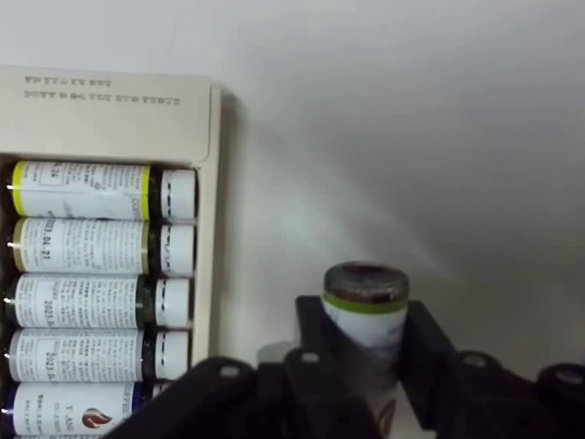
Say the depth of the bottle located at [70, 301].
9.5 in.

Can you estimate how long the bottle located at [70, 301] is?
3.1 in.

Let me know whether the bottle located at [70, 301] exceeds 2 in in width. Answer yes or no.
No.

